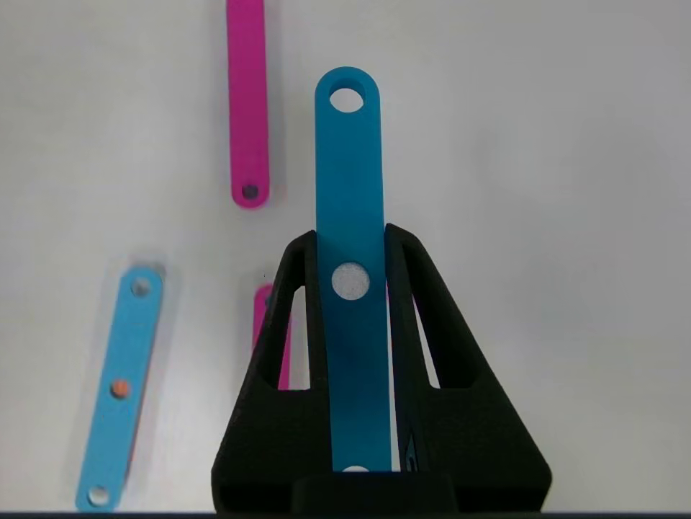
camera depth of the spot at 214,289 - 0.244 meters.
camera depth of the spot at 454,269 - 0.278 meters.
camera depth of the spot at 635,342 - 0.305 meters.
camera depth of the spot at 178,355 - 0.237 meters.
